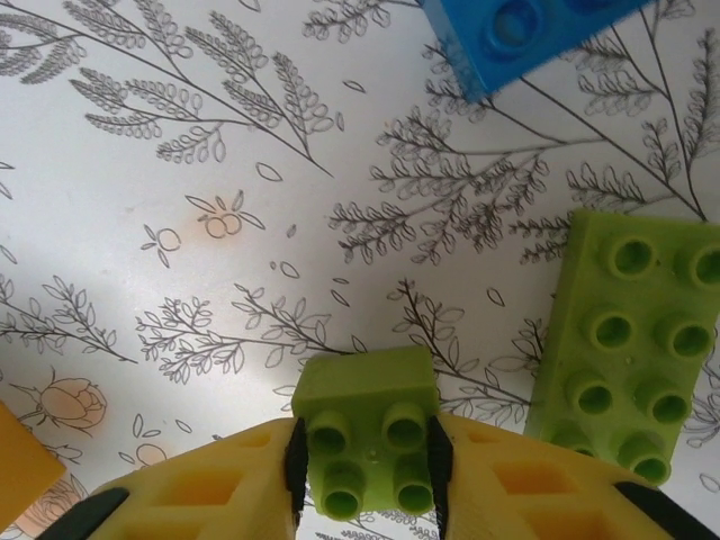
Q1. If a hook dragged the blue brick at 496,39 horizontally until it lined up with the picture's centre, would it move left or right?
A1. Left

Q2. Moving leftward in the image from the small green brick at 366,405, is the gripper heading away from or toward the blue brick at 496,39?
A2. Away from

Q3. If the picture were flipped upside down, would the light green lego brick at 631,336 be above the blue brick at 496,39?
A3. Yes

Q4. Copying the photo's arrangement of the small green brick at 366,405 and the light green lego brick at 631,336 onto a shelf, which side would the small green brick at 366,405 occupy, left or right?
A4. Left

